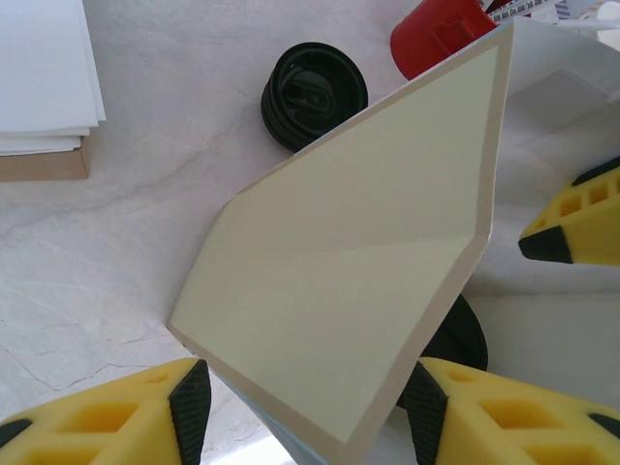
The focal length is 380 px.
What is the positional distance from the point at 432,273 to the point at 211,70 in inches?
13.16

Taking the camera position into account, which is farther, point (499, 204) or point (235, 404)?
point (235, 404)

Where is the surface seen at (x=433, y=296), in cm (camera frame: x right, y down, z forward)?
(2.6, 1.3, 7.6)

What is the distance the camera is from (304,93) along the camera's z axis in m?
0.340

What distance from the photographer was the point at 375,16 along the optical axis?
454 millimetres

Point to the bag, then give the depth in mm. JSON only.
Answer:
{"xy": [349, 263], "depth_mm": 107}

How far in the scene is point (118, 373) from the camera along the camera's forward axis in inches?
10.93

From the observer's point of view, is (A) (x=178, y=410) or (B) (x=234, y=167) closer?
(A) (x=178, y=410)

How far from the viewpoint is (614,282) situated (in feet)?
0.694

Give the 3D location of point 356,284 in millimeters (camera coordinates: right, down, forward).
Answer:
(13, 13, 99)

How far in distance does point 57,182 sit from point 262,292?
0.224 m

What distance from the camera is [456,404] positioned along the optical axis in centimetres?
6.6

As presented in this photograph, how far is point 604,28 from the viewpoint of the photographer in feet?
1.047

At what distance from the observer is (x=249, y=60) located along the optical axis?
369 millimetres

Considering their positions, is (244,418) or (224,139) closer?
(244,418)

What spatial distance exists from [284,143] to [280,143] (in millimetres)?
19

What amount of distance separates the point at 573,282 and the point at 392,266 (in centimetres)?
19.9

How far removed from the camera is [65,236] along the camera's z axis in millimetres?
278
